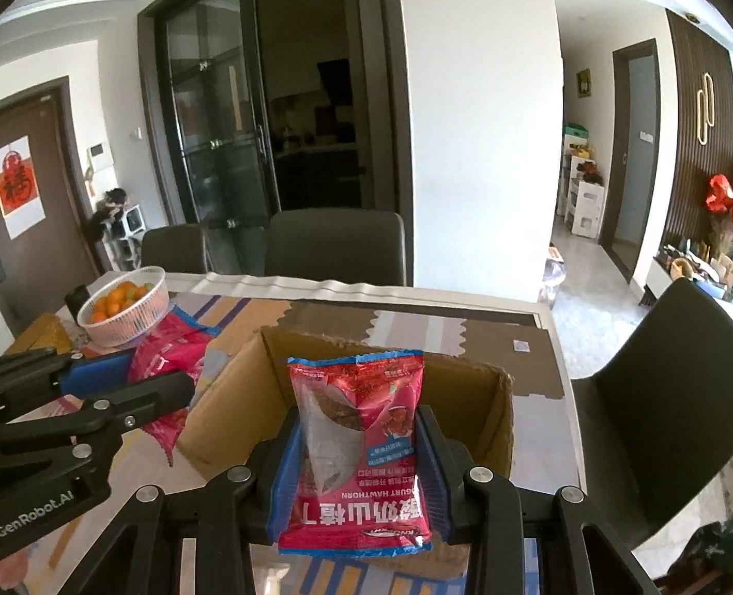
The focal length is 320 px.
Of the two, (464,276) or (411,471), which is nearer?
(411,471)

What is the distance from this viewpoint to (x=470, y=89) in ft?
3.162

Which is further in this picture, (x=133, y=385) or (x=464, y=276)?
(x=464, y=276)

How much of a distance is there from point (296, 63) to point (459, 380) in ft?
11.659

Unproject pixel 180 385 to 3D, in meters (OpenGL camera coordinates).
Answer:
(-0.081, -0.037, -0.118)

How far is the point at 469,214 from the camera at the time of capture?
1.234 metres

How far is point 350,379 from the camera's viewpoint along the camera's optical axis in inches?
4.50

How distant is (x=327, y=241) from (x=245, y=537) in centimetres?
74.3

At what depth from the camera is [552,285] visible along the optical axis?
5.420ft

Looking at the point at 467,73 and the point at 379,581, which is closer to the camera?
the point at 379,581

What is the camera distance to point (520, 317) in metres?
0.530

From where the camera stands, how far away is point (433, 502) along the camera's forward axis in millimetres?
76

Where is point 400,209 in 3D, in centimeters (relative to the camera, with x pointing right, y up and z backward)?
(14.6, 38.2, -133.7)

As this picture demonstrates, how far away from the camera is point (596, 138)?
251.3 cm

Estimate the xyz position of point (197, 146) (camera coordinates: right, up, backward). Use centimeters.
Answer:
(-98.9, 92.7, -155.3)

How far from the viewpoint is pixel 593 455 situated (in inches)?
18.87

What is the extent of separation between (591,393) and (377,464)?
769mm

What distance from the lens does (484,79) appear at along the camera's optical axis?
92.3 centimetres

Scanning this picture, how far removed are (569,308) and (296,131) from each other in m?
3.160

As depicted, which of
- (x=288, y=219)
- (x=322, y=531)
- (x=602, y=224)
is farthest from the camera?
(x=602, y=224)

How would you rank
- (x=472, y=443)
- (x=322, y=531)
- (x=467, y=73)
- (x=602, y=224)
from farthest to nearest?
1. (x=602, y=224)
2. (x=467, y=73)
3. (x=472, y=443)
4. (x=322, y=531)

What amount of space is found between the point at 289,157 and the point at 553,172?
9.467 ft

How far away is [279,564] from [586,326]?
2.000 m
